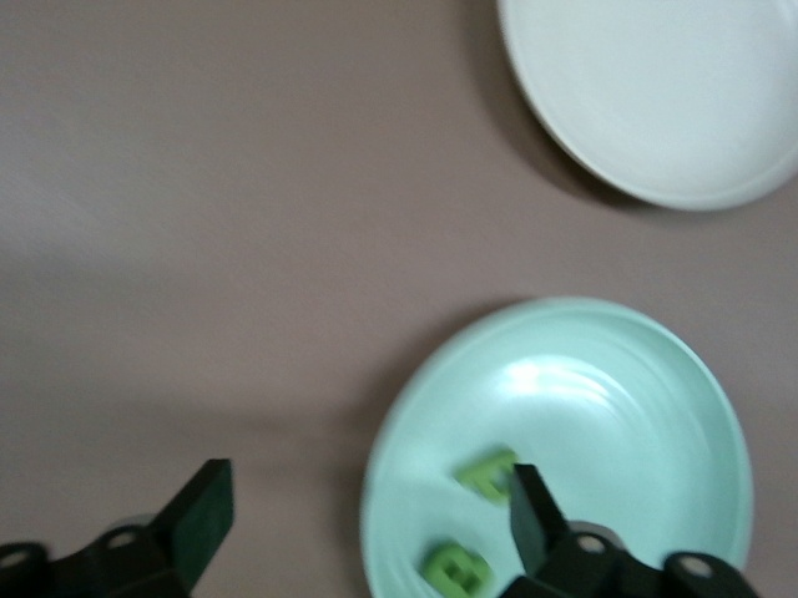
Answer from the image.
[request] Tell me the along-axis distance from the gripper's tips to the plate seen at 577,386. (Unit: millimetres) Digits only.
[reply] 87
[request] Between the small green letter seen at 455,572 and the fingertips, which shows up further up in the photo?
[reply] the fingertips
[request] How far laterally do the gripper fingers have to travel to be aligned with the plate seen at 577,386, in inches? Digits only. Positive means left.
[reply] -4.0
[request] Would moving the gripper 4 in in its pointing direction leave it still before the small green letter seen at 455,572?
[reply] nope
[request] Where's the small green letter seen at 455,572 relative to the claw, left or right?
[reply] right
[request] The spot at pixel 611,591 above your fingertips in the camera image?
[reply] nope
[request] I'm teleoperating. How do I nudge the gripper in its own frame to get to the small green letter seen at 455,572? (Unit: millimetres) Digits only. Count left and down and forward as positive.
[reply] -35, 71, 59
